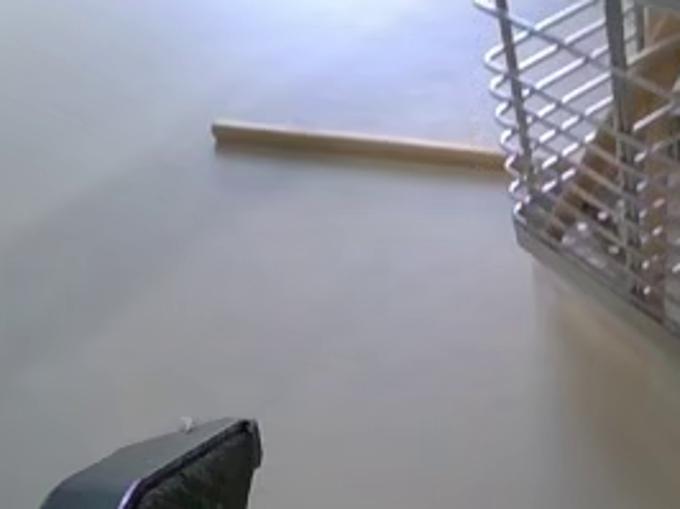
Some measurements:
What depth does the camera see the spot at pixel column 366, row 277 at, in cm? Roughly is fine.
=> Approx. 39 centimetres.
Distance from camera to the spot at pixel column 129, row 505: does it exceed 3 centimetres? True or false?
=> True.
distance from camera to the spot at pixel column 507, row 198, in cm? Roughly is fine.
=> Approx. 41 centimetres.
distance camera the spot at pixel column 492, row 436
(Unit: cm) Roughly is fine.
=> Approx. 31 centimetres.
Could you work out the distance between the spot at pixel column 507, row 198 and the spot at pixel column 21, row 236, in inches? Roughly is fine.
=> Approx. 9 inches.
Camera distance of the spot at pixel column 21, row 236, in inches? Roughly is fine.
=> Approx. 19 inches.
